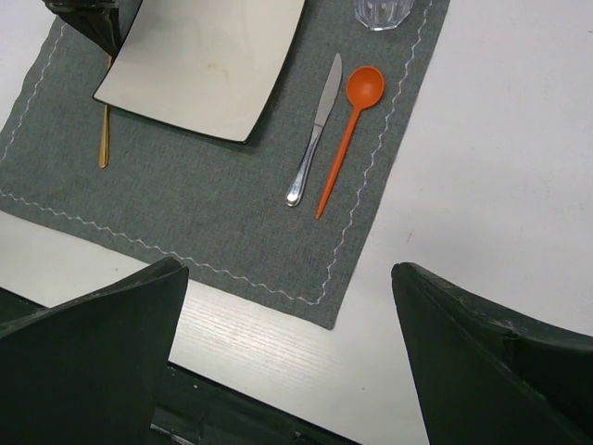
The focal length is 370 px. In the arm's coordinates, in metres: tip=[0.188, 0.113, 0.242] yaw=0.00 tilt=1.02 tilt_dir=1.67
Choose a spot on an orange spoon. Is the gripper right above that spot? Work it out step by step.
Orange spoon: at (365, 87)
Where the gripper would land: (327, 270)
Gap right in the image ~ 0.045 m
Gap up in the image ~ 0.199 m
Image right, in the arm's axes = (cos(yaw), sin(yaw)) = (cos(0.00), sin(0.00)) = (1.000, 0.000)
Image up, in the arm's axes = (-sin(yaw), cos(yaw)) = (0.000, 1.000)
Move = gap right * image right + gap up * image up = 0.045 * (1.000, 0.000) + 0.199 * (0.000, 1.000) = (0.045, 0.199) m
Target = tip + move = (0.188, 0.113) + (0.045, 0.199) = (0.233, 0.312) m
Length of the move = sqrt(0.045**2 + 0.199**2) = 0.204 m
Lined up (within 0.02 m)? 0.204 >= 0.02, so no
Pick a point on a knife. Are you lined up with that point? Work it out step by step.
Knife: at (334, 79)
Where the gripper would land: (327, 270)
Gap right in the image ~ 0.011 m
Gap up in the image ~ 0.217 m
Image right, in the arm's axes = (cos(yaw), sin(yaw)) = (cos(0.00), sin(0.00)) = (1.000, 0.000)
Image up, in the arm's axes = (-sin(yaw), cos(yaw)) = (0.000, 1.000)
Move = gap right * image right + gap up * image up = 0.011 * (1.000, 0.000) + 0.217 * (0.000, 1.000) = (0.011, 0.217) m
Target = tip + move = (0.188, 0.113) + (0.011, 0.217) = (0.199, 0.330) m
Length of the move = sqrt(0.011**2 + 0.217**2) = 0.217 m
Lined up (within 0.02 m)? 0.217 >= 0.02, so no
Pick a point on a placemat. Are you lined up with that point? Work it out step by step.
Placemat: at (195, 198)
Where the gripper would land: (327, 270)
Gap right in the image ~ -0.151 m
Gap up in the image ~ 0.082 m
Image right, in the arm's axes = (cos(yaw), sin(yaw)) = (cos(0.00), sin(0.00)) = (1.000, 0.000)
Image up, in the arm's axes = (-sin(yaw), cos(yaw)) = (0.000, 1.000)
Move = gap right * image right + gap up * image up = -0.151 * (1.000, 0.000) + 0.082 * (0.000, 1.000) = (-0.151, 0.082) m
Target = tip + move = (0.188, 0.113) + (-0.151, 0.082) = (0.037, 0.195) m
Length of the move = sqrt((-0.151)**2 + 0.082**2) = 0.172 m
Lined up (within 0.02 m)? 0.172 >= 0.02, so no
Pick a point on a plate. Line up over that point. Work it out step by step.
Plate: at (198, 64)
Where the gripper would land: (327, 270)
Gap right in the image ~ -0.153 m
Gap up in the image ~ 0.248 m
Image right, in the arm's axes = (cos(yaw), sin(yaw)) = (cos(0.00), sin(0.00)) = (1.000, 0.000)
Image up, in the arm's axes = (-sin(yaw), cos(yaw)) = (0.000, 1.000)
Move = gap right * image right + gap up * image up = -0.153 * (1.000, 0.000) + 0.248 * (0.000, 1.000) = (-0.153, 0.248) m
Target = tip + move = (0.188, 0.113) + (-0.153, 0.248) = (0.035, 0.361) m
Length of the move = sqrt((-0.153)**2 + 0.248**2) = 0.291 m
Lined up before the move (within 0.02 m)? 0.291 >= 0.02, so no
